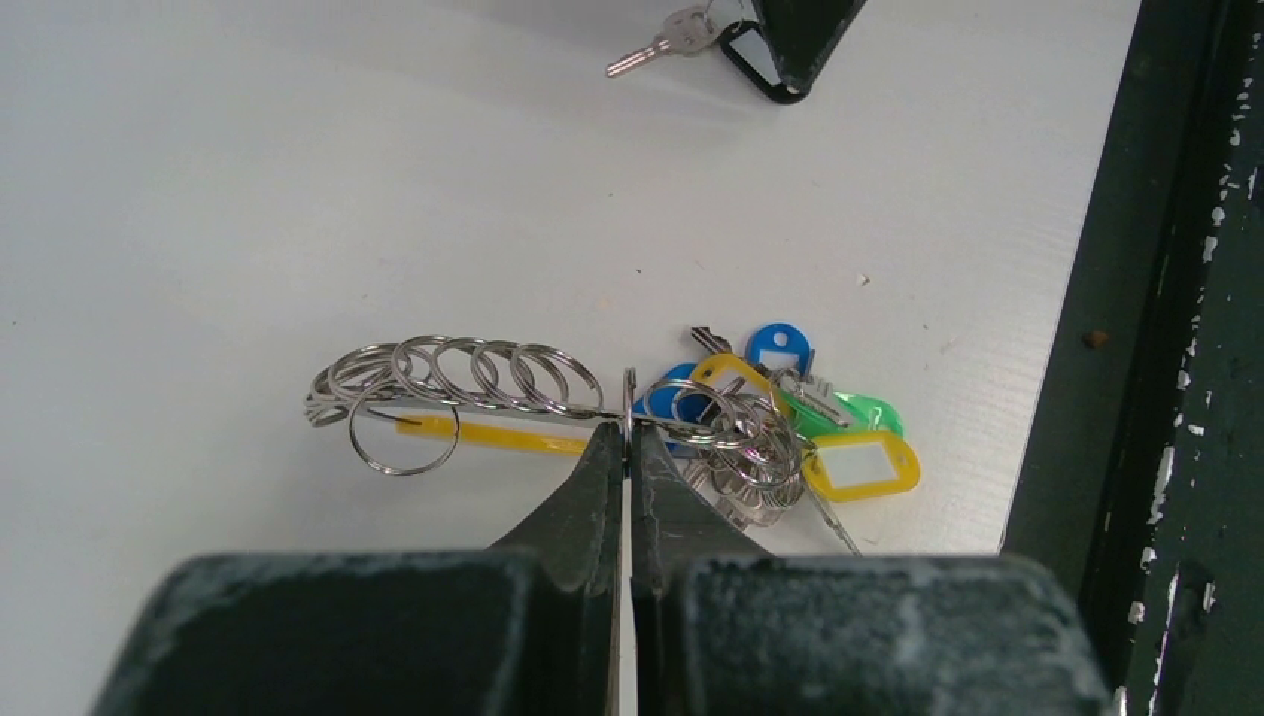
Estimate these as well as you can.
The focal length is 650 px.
Q: Tell me how wide the yellow tag near (x=839, y=491) is.
A: ~2.2 cm
Q: Roughly how long would you say the yellow tag near (x=839, y=491) is?
A: ~4.0 cm
Q: Which is nearest the camera out of the yellow tag near (x=839, y=491) and the key near (x=690, y=33)?
A: The yellow tag
